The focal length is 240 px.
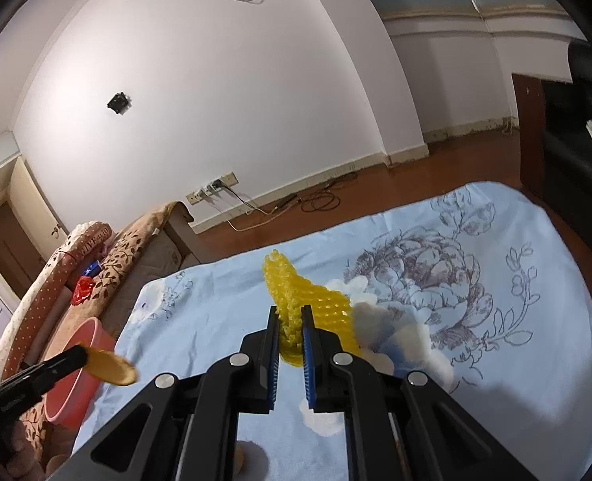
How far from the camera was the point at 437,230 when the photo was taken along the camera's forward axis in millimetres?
181

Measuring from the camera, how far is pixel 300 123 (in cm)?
140.7

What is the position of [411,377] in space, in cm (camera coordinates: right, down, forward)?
(3.9, 4.5, 6.5)

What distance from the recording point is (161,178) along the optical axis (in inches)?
63.88

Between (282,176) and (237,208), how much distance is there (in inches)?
15.79

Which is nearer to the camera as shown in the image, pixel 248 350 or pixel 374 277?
pixel 248 350

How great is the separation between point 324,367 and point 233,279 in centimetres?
20.4

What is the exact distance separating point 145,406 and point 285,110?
1.567 m

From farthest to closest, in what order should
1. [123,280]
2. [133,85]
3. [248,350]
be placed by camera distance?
[133,85] > [123,280] > [248,350]

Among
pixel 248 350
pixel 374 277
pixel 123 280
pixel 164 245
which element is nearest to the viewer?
pixel 248 350

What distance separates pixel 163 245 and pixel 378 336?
0.857m

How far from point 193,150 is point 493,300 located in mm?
1758

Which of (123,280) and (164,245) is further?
(164,245)

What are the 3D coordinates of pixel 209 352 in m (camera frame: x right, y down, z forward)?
(-0.082, 0.105, 0.202)

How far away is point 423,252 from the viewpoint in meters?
0.179

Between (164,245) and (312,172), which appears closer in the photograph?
(164,245)

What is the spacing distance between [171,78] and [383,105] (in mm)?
1359

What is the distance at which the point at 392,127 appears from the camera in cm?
127.1

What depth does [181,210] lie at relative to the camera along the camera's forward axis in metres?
0.923

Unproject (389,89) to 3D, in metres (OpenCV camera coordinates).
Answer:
(0.542, -0.878, 1.127)

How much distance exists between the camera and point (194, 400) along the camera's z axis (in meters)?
0.060

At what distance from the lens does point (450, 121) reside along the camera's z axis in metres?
1.364

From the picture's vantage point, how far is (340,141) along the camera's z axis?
146.3 cm
